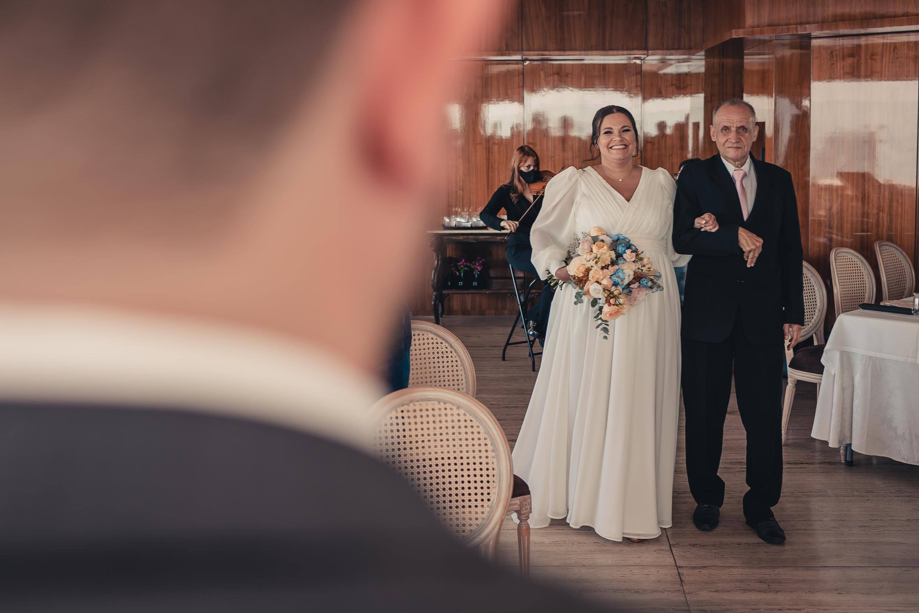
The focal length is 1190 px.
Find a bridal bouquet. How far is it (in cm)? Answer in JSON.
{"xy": [608, 275], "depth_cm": 451.9}
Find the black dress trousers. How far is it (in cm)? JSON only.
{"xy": [750, 407], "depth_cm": 473.3}
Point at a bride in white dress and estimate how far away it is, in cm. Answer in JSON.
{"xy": [594, 375], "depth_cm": 470.3}
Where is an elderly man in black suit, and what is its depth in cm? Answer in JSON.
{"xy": [739, 312], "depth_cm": 467.6}
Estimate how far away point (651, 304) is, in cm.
470.5
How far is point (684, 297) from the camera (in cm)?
484.5
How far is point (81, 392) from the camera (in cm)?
197.1
